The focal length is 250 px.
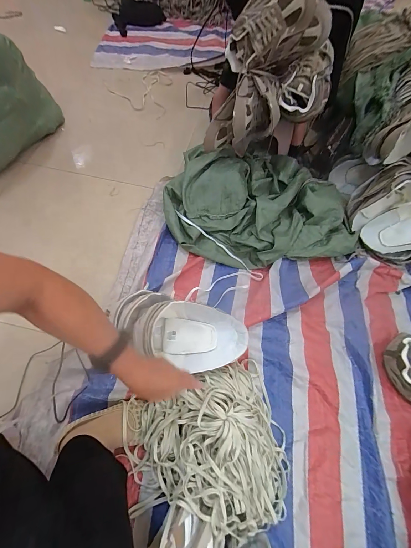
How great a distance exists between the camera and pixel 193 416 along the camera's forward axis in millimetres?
523

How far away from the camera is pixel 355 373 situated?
0.671 m

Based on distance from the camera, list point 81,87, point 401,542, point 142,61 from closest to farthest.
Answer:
point 401,542 < point 81,87 < point 142,61

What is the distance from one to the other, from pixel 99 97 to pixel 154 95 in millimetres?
267

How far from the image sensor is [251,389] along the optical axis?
620mm

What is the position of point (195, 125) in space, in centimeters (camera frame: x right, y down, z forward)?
(-4.6, -65.7, 110.6)

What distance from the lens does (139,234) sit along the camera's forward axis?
85.7 cm

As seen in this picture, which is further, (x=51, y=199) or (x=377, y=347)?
(x=51, y=199)

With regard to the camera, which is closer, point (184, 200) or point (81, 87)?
point (184, 200)

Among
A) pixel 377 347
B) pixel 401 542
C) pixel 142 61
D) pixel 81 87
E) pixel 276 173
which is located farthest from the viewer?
pixel 142 61

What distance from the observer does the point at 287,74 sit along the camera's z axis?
73.5 cm

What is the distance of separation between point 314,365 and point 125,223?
754 mm

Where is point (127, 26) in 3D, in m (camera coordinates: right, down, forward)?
(-0.480, -1.522, 1.542)

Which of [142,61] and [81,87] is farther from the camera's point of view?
[142,61]

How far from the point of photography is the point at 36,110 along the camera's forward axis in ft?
3.213

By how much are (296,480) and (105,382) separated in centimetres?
51.7

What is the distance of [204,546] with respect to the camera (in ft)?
1.415

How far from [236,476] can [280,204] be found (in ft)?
2.339

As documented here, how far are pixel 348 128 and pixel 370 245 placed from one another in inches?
18.00

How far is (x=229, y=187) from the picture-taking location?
824 millimetres

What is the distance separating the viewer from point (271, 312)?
703 mm

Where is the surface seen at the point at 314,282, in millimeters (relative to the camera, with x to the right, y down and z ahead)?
(338, 27, 767)

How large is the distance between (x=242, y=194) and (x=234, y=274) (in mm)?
265
